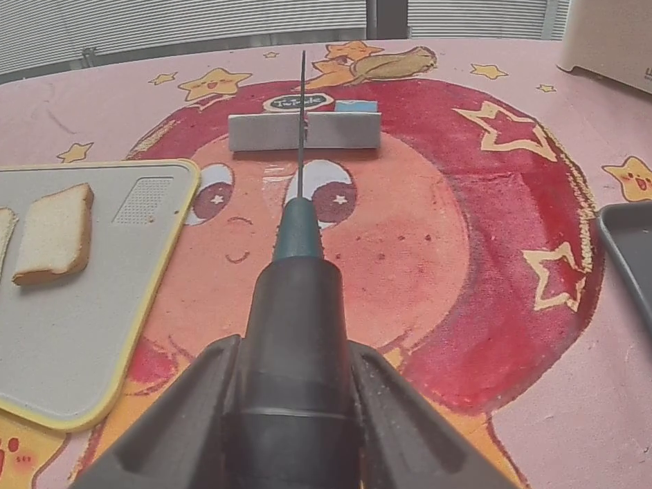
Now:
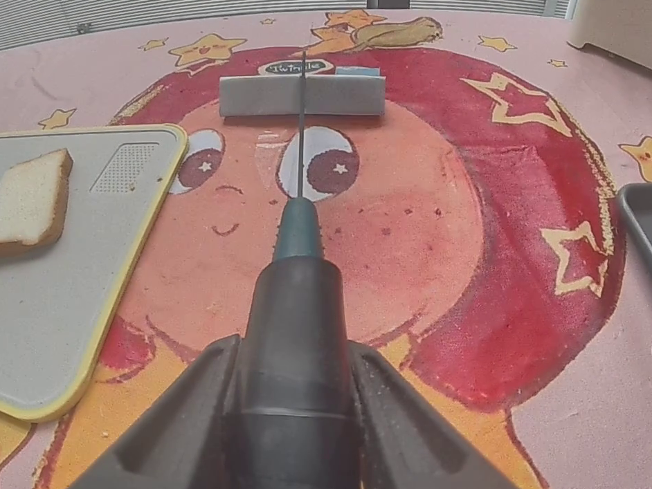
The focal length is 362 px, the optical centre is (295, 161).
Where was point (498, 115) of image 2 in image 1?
[487, 143]
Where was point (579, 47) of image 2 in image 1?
[569, 70]
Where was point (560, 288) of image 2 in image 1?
[539, 304]
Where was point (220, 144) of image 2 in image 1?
[230, 178]
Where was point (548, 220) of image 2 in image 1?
[530, 242]
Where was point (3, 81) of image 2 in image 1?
[19, 114]
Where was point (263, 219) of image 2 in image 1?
[271, 247]
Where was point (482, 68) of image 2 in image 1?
[473, 96]
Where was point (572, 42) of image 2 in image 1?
[561, 66]
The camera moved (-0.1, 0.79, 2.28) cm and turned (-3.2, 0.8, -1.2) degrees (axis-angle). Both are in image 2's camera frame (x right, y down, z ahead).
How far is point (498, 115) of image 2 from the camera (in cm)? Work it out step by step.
Match in image 1: (487, 143)
Lens distortion: too large to triangulate
Estimated depth ≈ 24.4 cm
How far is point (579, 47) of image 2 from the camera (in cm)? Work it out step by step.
Match in image 1: (569, 70)
Lens distortion: too large to triangulate
Estimated depth ≈ 33.1 cm
